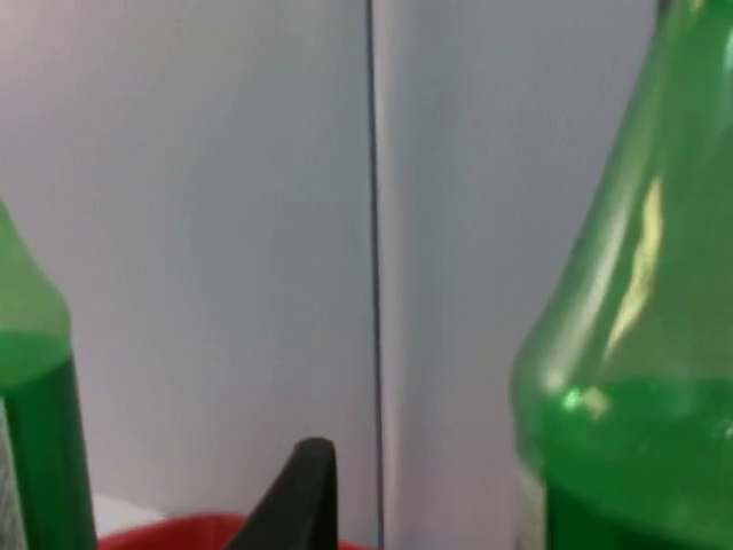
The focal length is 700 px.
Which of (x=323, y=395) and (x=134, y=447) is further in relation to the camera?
(x=134, y=447)

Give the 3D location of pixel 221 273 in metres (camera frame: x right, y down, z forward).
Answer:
(-0.070, -0.010, 0.338)

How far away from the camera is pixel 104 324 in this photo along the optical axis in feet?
1.25

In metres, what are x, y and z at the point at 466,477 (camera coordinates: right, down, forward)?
(0.045, 0.080, 0.308)

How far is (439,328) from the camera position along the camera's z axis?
0.30 meters

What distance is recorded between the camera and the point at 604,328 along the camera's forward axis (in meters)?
0.27

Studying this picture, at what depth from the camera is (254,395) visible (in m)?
0.35

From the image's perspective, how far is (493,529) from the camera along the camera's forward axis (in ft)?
1.01

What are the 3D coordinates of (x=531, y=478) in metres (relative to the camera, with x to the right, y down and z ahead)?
(0.070, 0.077, 0.295)

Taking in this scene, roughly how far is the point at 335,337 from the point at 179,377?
0.10 meters

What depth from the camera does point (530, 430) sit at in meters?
0.29

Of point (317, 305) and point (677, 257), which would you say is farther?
point (317, 305)

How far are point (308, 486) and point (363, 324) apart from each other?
21.8 cm

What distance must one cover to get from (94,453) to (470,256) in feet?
0.86

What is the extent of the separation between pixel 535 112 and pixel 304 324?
13.9 centimetres

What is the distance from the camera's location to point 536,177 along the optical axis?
10.37 inches

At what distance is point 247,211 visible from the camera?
1.060 ft

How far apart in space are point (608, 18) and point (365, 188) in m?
0.11

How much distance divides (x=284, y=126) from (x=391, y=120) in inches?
1.98

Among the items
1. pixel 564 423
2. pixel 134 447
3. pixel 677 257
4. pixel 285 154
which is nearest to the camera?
pixel 677 257

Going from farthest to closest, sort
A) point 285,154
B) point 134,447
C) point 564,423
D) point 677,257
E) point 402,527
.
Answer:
1. point 134,447
2. point 402,527
3. point 285,154
4. point 564,423
5. point 677,257

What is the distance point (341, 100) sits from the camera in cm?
29.0

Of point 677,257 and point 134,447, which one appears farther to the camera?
point 134,447
